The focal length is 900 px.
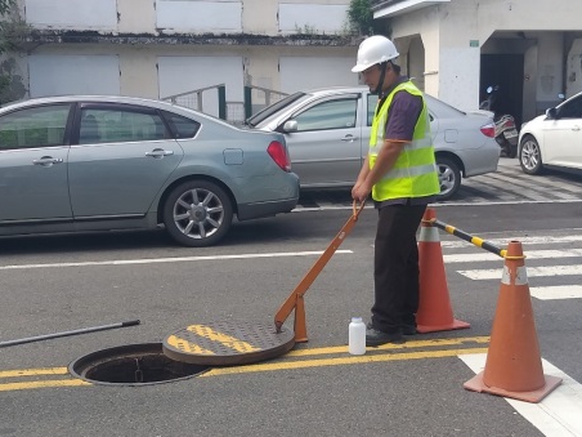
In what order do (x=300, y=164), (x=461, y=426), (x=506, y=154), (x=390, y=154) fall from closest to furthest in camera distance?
(x=461, y=426) < (x=390, y=154) < (x=300, y=164) < (x=506, y=154)

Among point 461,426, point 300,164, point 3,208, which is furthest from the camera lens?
point 300,164

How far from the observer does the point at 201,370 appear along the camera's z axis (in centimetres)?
549

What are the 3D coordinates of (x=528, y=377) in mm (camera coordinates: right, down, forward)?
(1292, 863, 4827)

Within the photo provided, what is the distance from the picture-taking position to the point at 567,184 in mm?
14345

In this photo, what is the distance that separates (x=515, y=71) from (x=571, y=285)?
14.2m

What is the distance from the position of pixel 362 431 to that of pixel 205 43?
53.7ft

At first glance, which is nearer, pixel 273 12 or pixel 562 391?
pixel 562 391

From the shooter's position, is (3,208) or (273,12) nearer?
(3,208)

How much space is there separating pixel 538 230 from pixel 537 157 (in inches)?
199

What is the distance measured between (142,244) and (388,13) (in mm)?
11286

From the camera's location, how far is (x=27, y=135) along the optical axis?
913cm

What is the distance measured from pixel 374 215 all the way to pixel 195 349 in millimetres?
6165

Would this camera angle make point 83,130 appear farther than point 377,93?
Yes

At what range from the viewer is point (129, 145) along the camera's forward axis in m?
9.23

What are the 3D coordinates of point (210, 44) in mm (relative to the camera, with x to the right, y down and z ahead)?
(-1775, -3844, 19988)

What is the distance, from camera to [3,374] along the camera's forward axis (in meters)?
5.42

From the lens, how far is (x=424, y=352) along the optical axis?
5.66 metres

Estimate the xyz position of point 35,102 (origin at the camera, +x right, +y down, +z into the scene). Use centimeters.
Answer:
(-257, -117, 920)

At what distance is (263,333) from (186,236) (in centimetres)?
354

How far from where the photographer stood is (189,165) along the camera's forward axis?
923cm

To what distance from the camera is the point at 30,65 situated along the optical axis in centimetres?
1949

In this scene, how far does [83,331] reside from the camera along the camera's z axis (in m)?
5.90
